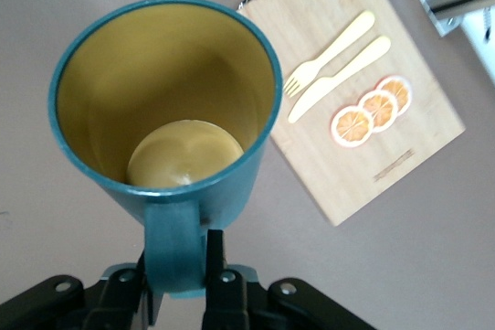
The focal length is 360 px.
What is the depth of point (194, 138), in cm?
21.4
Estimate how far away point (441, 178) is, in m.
0.535
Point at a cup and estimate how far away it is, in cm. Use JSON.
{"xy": [162, 62], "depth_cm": 16.8}
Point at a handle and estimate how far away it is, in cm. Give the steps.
Pixel: (364, 20)
Opposite edges: (320, 66), (373, 13)
Apparent span = sqrt((373 - 320)^2 + (66 - 13)^2) = 75 px
Actual span ≈ 10.2 cm
Depth = focal length * actual span / apparent span = 360 * 10.2 / 75 = 49.0 cm
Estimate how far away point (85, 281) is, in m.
0.494
